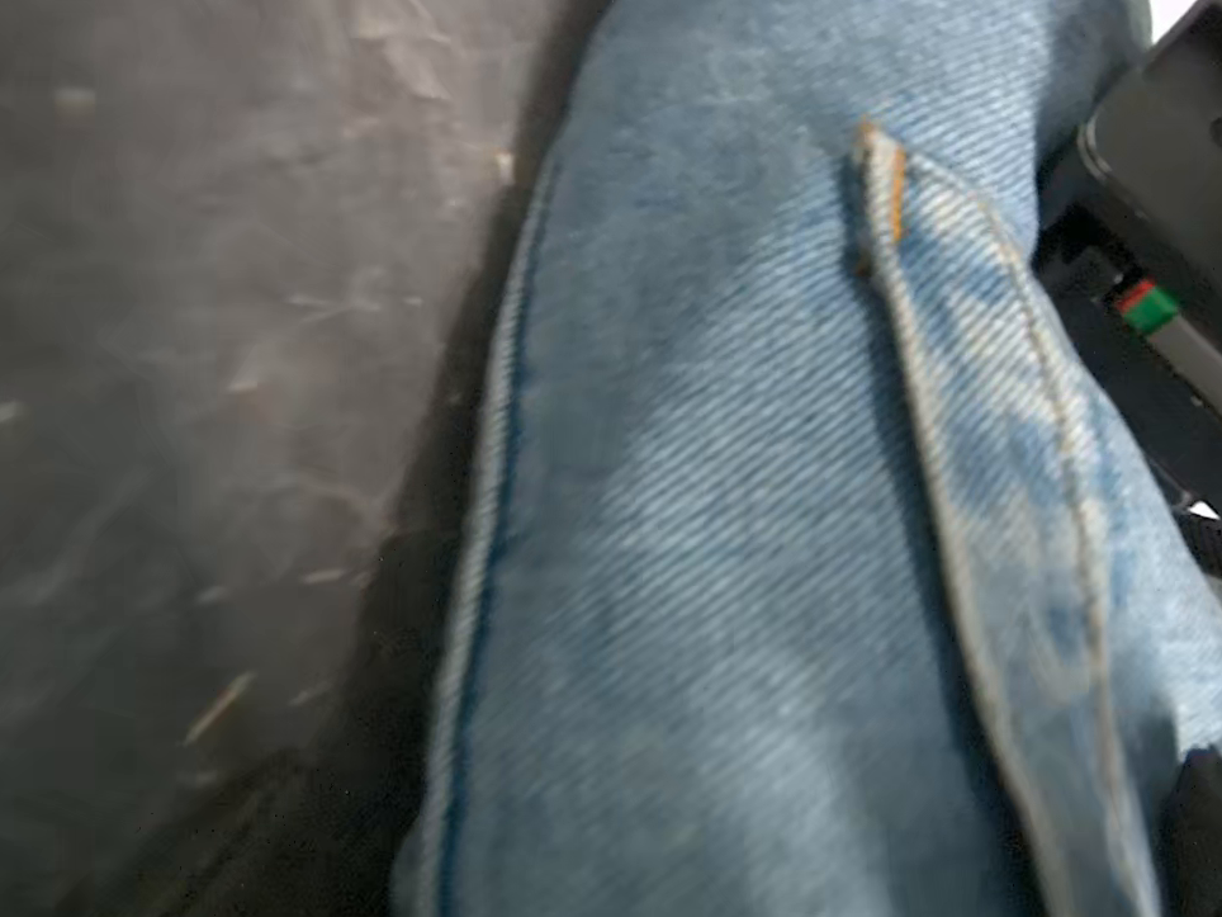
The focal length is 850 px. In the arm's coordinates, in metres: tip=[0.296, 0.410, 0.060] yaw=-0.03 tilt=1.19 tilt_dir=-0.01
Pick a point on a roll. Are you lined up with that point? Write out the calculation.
Roll: pixel (778, 535)
Spot straight below the gripper: (399, 711)
Gap right in the image ≈ -0.001 m
Gap up in the image ≈ 0.042 m
Image right, in the arm's axes = (cos(yaw), sin(yaw)) = (cos(-0.03), sin(-0.03)) = (1.000, -0.030)
Image up, in the arm's axes = (-sin(yaw), cos(yaw)) = (0.030, 1.000)
Move = gap right × image right + gap up × image up = -0.001 × (1.000, -0.030) + 0.042 × (0.030, 1.000) = (0.000, 0.042) m
Goal = tip + move = (0.296, 0.410) + (0.000, 0.042) = (0.296, 0.452) m
Distance to move = √(0.000² + 0.042²) = 0.042 m
Lined up (within 0.02 m)? 0.042 ≥ 0.02, so no
